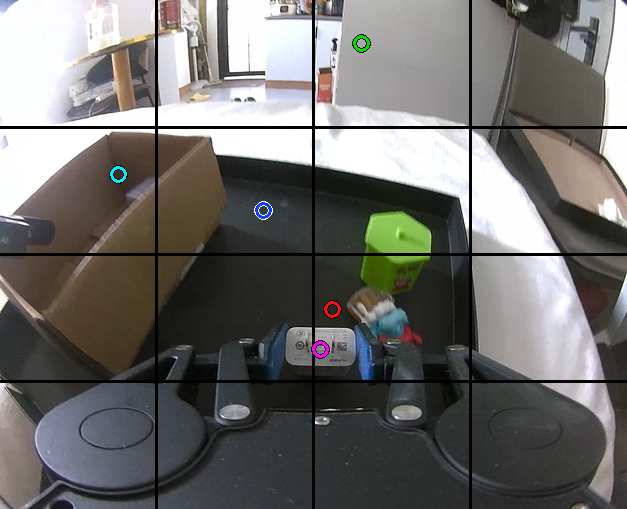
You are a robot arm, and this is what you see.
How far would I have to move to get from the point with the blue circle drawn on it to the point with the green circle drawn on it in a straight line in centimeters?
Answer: 128.5
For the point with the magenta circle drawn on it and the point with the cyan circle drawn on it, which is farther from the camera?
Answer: point with the cyan circle drawn on it
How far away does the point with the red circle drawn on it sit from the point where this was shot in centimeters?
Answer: 21.4
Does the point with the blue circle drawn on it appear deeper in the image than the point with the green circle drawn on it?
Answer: No.
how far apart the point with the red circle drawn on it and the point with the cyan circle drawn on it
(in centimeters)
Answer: 26.3
